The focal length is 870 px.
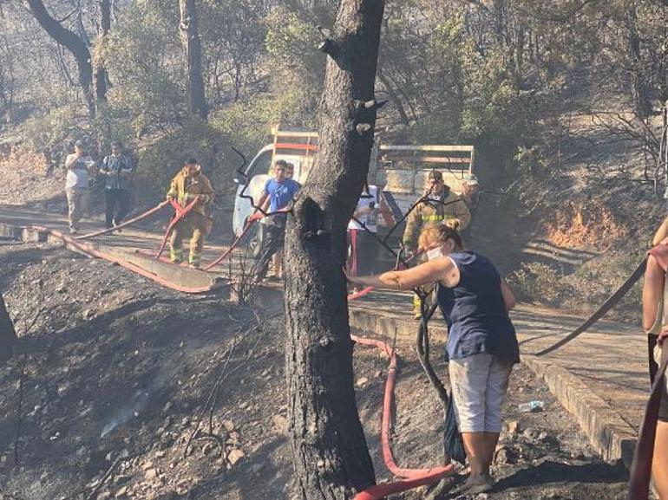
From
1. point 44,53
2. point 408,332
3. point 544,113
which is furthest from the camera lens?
point 44,53

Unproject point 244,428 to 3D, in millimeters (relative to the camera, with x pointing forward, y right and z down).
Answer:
(7660, -789, 1571)

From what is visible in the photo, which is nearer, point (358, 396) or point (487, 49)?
point (358, 396)

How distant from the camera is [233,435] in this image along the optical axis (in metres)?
7.57

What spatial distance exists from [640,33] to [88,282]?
893 cm

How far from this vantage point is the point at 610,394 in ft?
20.5

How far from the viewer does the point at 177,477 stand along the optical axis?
724 cm

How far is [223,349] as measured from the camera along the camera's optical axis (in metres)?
9.20

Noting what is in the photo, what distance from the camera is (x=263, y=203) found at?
35.3 feet

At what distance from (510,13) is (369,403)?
10794 mm

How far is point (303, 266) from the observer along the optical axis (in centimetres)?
516

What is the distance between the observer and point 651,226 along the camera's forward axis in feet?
41.6

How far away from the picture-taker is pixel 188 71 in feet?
72.1

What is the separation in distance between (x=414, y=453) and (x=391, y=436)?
52 cm

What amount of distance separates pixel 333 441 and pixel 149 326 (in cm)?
580

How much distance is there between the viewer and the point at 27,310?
1262 cm

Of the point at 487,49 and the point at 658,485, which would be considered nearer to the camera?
the point at 658,485

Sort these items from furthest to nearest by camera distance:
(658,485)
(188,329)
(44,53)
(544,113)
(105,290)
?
(44,53) → (544,113) → (105,290) → (188,329) → (658,485)

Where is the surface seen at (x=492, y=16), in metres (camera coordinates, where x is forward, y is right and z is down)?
(17.55, 3.19, -4.70)

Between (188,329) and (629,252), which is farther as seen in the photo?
(629,252)

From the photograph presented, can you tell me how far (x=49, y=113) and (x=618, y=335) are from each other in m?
23.5

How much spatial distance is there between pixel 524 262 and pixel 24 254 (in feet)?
27.9

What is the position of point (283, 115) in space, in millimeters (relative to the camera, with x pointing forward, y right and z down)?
(19422, -1131, -2998)
